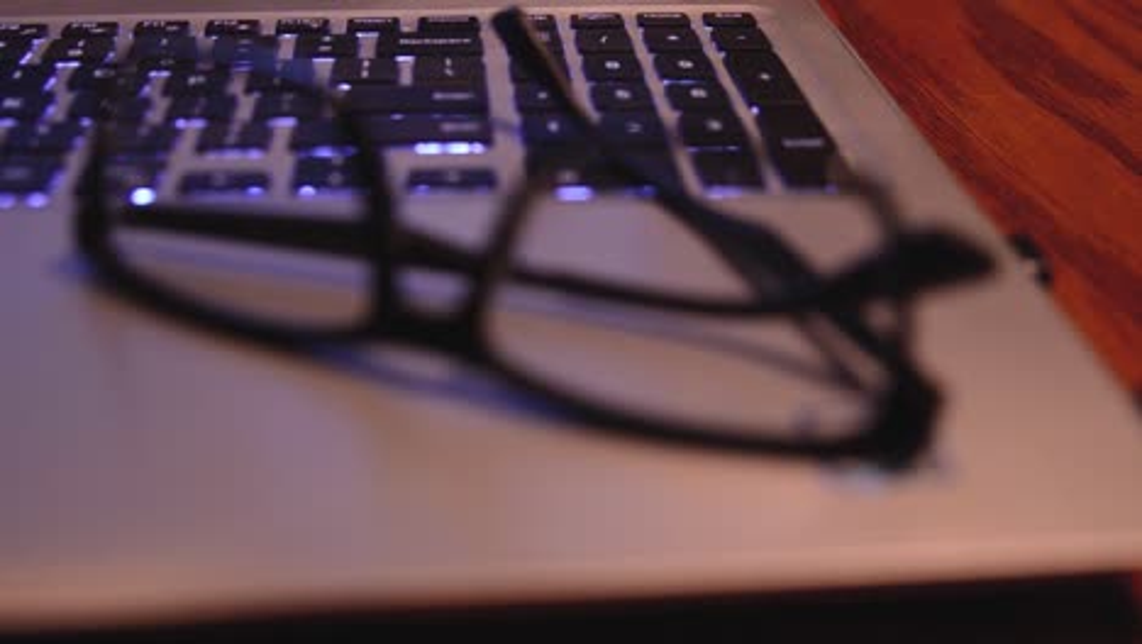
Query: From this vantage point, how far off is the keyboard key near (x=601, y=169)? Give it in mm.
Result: roughly 315 mm
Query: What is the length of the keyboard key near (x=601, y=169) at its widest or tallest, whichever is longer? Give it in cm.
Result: roughly 3.3 cm
